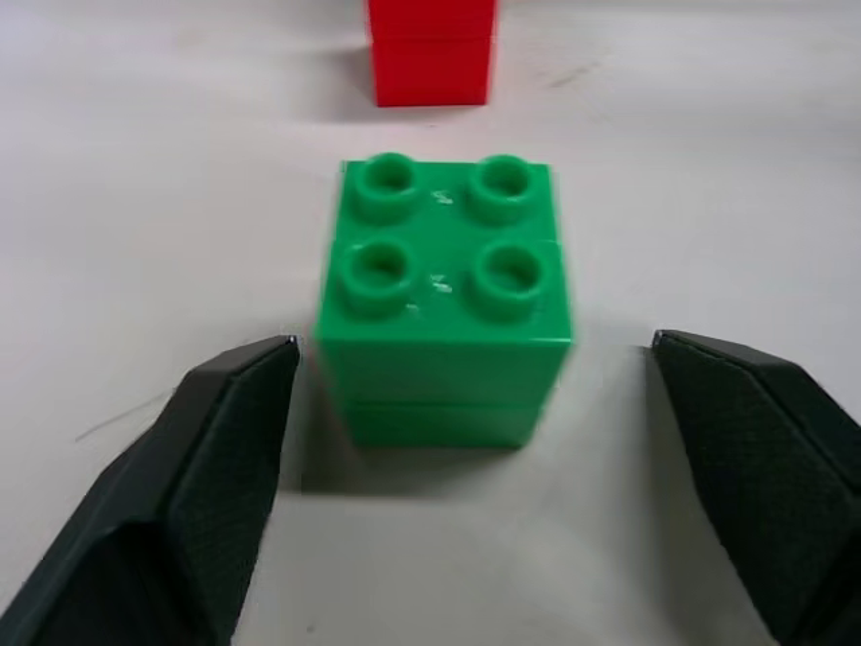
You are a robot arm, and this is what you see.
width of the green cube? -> I'd put it at 0.031m.
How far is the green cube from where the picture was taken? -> I'd estimate 0.067m.
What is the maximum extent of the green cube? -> Around 0.045m long.
